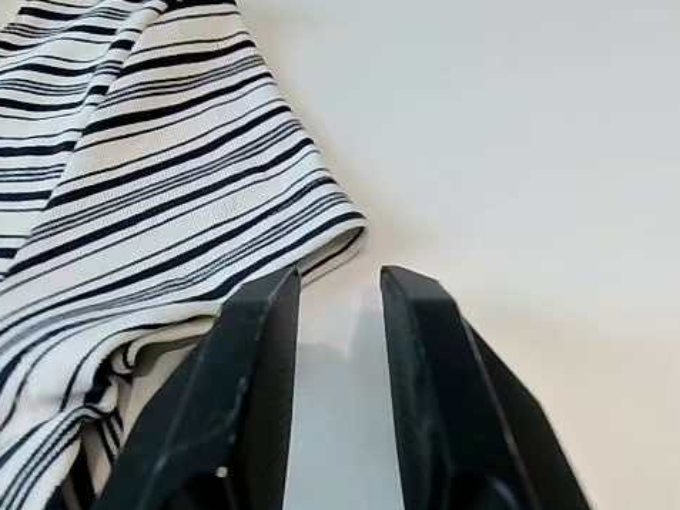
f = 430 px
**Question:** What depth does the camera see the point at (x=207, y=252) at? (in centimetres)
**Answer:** 12.3 centimetres

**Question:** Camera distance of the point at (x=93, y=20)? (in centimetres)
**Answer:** 17.4 centimetres

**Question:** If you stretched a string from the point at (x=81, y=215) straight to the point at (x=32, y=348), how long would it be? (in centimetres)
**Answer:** 4.0 centimetres

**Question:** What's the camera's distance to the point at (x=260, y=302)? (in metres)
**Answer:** 0.077 metres

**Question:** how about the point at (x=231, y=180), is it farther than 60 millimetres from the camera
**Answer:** yes

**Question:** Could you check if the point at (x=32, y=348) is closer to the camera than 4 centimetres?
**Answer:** no

